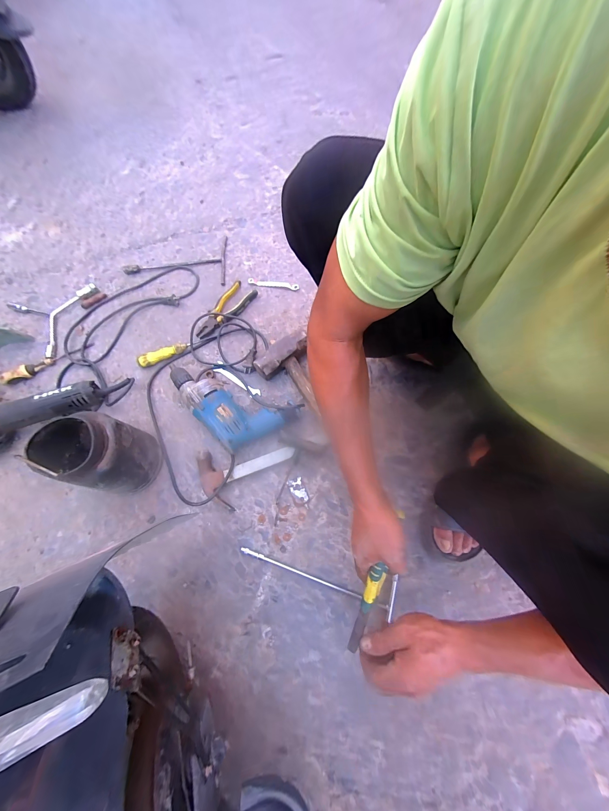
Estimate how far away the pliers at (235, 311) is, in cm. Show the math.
Edge pixels: (196, 336), (257, 291)
True size parallel to the image plane ≈ 19.6 cm
Apparent size = √((257 − 196)² + (336 − 291)²) = 76 px
Focal length ≈ 260 px
Depth = focal length × true size ÷ apparent size = 260 × 19.6 ÷ 76 = 67.1 cm
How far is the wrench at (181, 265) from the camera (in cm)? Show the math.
Edge pixels: (122, 267), (226, 273)
True size parallel to the image plane ≈ 29.7 cm
Apparent size = √((226 − 122)² + (273 − 267)²) = 104 px
Depth = focal length × true size ÷ apparent size = 260 × 29.7 ÷ 104 = 74.2 cm
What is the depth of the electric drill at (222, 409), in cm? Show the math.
Edge pixels: (170, 371), (285, 423)
True size parallel to the image plane ≈ 28.0 cm
Apparent size = √((285 − 170)² + (423 − 371)²) = 126 px
Depth = focal length × true size ÷ apparent size = 260 × 28.0 ÷ 126 = 57.8 cm
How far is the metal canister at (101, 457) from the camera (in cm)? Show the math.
Edge pixels: (28, 439), (161, 468)
True size parallel to the image plane ≈ 25.6 cm
Apparent size = √((161 − 28)² + (468 − 439)²) = 136 px
Depth = focal length × true size ÷ apparent size = 260 × 25.6 ÷ 136 = 48.9 cm
